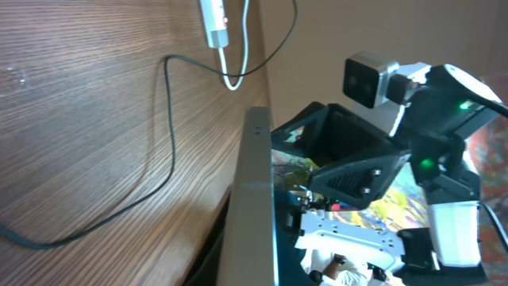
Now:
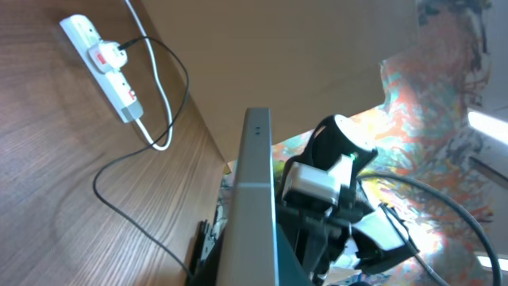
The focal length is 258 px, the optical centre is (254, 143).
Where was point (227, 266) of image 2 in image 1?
on the gripper
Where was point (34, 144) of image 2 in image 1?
[137, 26]
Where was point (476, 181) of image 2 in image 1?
out of view
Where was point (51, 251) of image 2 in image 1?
[125, 135]
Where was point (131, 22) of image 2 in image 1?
out of view
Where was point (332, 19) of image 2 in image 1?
[449, 14]
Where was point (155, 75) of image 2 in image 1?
[244, 14]
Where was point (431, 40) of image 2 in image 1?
out of view
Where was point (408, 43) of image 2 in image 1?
out of view
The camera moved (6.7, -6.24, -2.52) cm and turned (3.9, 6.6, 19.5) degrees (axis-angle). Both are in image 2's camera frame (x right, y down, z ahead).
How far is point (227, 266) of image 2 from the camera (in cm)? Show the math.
Match in image 1: it moves with the camera, so can't triangulate
Estimated depth ≈ 6.0 cm
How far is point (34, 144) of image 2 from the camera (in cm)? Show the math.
Match in image 1: (137, 26)
Lens distortion: small
With the camera's turn undone = (137, 26) rotated by (-3.9, -6.6, -19.5) degrees = (71, 91)
Parallax in y = 91 − 144 = -53 px
Pixels from centre = 91 − 143 = -52 px
Depth = (focal length × move down − pixels from centre × move ahead) ÷ parallax = (258 × (-6.24) − (-52) × (-2.52)) ÷ (-53) = (-1609.92 − 131.04) ÷ (-53) = -1740.96 ÷ (-53) = 32.8 cm
